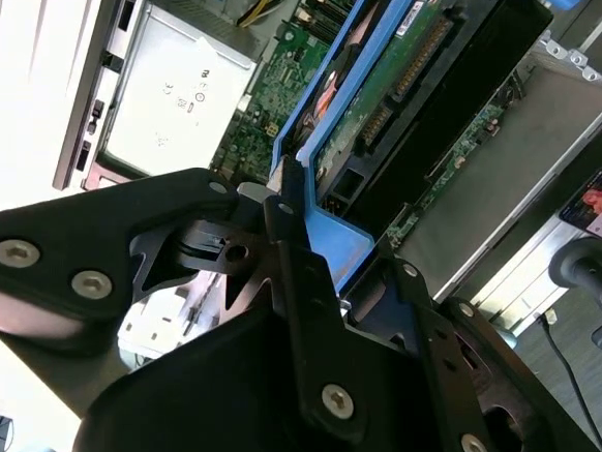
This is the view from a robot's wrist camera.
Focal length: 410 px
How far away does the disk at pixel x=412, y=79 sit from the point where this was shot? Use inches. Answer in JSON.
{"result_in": 4.7}
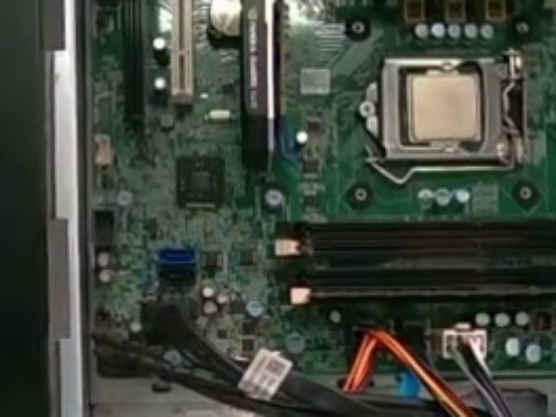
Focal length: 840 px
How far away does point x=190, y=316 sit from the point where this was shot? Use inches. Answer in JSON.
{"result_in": 14.3}
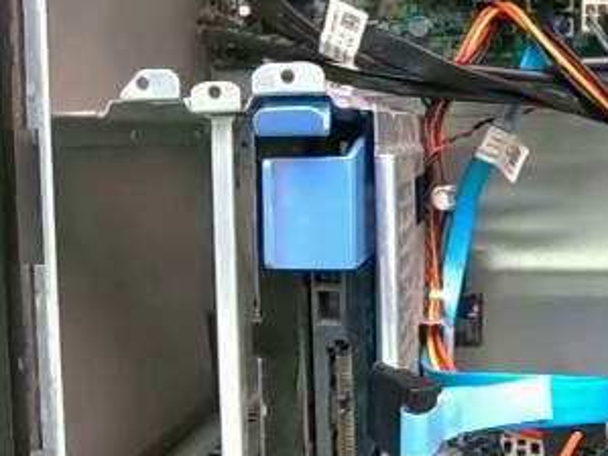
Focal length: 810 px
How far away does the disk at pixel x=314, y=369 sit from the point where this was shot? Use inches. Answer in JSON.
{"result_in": 7.8}
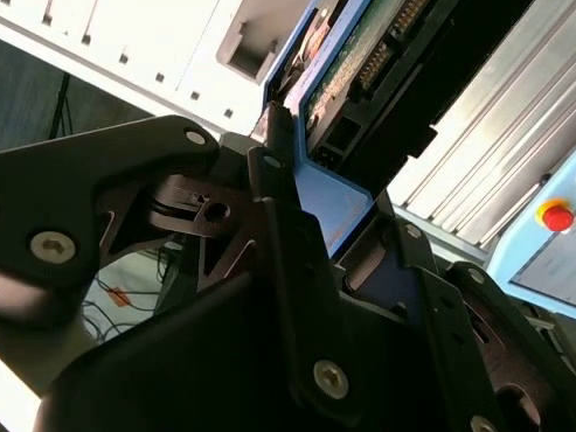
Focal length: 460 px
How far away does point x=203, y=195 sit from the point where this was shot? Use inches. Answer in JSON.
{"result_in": 4.2}
